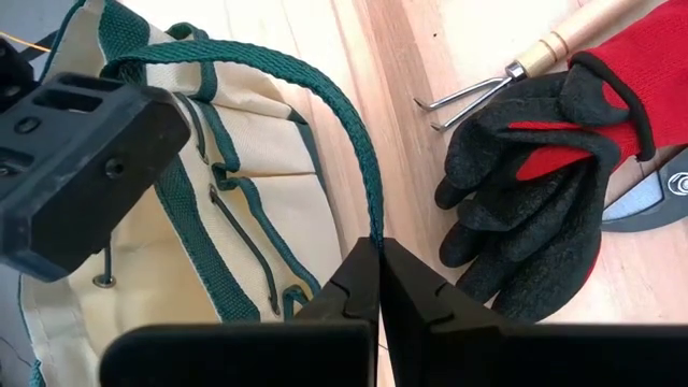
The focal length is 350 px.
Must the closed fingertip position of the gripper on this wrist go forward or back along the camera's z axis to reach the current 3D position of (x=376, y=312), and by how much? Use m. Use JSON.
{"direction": "back", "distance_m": 0.045}

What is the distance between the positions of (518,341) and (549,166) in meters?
0.164

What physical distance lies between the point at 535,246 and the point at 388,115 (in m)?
0.128

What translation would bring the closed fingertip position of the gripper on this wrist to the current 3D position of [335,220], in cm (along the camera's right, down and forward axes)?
(-1.8, -0.1, 15.2)

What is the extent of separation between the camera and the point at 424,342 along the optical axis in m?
0.060

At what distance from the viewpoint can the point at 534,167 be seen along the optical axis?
17.7cm

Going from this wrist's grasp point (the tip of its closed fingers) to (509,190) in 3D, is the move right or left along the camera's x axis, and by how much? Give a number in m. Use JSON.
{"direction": "right", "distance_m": 0.076}

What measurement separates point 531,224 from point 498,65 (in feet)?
0.358

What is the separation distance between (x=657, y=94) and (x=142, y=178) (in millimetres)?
203

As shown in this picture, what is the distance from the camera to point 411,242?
0.796 feet

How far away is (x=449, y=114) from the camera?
23.4 centimetres

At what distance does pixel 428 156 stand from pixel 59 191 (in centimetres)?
20.5

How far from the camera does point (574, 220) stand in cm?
17.8

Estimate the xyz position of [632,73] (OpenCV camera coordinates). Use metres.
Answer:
(0.129, -0.056, 0.155)

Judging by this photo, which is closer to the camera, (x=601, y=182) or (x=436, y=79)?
(x=601, y=182)

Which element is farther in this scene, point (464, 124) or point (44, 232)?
point (464, 124)

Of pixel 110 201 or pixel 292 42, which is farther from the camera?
pixel 292 42

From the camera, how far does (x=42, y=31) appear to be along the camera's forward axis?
169.6 centimetres

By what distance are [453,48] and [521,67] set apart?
4.7 cm

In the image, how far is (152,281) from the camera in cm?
19.4

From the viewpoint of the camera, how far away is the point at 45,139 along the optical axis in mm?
76

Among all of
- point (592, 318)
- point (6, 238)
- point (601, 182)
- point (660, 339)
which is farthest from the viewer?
point (592, 318)

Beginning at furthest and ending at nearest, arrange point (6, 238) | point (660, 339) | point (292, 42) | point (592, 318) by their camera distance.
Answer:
point (292, 42) → point (592, 318) → point (6, 238) → point (660, 339)

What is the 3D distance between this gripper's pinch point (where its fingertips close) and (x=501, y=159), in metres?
0.114

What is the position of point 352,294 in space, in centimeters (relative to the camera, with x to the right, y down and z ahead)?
(0.1, 2.0, 7.0)

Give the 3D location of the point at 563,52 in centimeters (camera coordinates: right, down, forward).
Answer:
(12.6, -8.4, 20.1)

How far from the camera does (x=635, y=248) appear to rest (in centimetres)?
19.9
